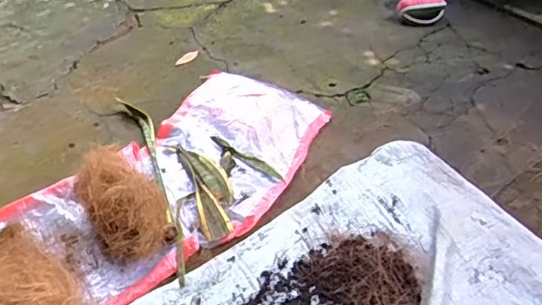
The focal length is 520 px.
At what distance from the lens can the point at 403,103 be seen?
1178mm

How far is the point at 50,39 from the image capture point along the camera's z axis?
4.676 ft

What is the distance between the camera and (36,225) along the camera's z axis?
88.9 centimetres

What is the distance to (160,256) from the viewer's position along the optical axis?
0.826 meters

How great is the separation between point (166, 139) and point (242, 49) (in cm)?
39.8

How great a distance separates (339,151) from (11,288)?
625 millimetres

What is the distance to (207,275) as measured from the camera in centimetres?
80.8

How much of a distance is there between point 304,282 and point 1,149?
686 millimetres

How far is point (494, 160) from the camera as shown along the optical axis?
40.34 inches

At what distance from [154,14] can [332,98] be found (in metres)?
0.630

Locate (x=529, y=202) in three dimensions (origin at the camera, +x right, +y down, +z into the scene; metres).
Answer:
(0.464, 0.090, 0.941)

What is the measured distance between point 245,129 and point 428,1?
2.408 ft

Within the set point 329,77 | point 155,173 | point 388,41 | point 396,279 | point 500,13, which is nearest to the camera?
point 396,279

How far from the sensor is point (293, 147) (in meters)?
1.038

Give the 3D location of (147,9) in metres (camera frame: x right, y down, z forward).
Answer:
(-0.364, -0.422, 1.544)

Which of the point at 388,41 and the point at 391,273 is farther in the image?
the point at 388,41

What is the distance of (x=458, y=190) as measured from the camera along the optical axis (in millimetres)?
937

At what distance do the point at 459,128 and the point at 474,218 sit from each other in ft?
0.909

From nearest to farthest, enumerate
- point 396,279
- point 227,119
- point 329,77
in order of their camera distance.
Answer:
point 396,279 → point 227,119 → point 329,77

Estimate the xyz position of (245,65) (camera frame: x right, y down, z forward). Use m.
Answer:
(-0.062, -0.213, 1.284)

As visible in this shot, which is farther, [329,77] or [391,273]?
[329,77]

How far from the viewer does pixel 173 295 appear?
0.778m

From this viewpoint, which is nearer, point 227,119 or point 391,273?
point 391,273
